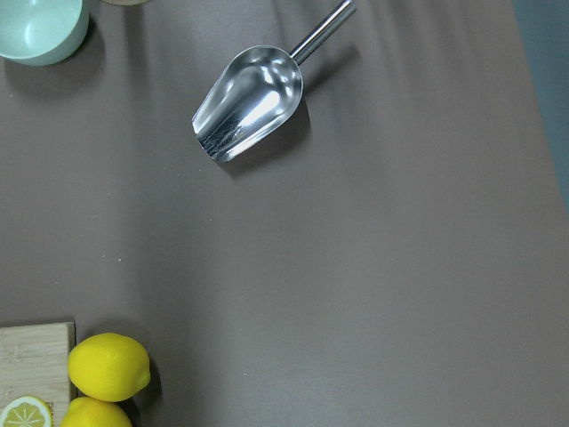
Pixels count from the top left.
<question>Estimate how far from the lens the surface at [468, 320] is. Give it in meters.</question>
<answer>Roughly 0.457 m</answer>
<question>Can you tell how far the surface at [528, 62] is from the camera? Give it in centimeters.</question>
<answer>Roughly 49.7 cm</answer>
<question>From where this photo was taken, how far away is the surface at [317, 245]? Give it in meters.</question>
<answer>Roughly 0.478 m</answer>
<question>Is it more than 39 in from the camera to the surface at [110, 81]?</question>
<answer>No</answer>
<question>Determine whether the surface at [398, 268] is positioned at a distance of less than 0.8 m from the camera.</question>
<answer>Yes</answer>
